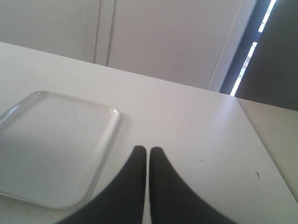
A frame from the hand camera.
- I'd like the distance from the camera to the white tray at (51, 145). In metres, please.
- I'd say 0.386 m.
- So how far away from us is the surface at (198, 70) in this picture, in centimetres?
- Close to 113.3 cm.
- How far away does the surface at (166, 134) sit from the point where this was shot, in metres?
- The camera is 0.483 m from the surface at (166, 134).
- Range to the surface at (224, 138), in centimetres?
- Around 51.2 cm.
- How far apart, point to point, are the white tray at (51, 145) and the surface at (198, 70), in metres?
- It comes to 0.881 m.
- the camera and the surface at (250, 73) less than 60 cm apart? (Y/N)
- N
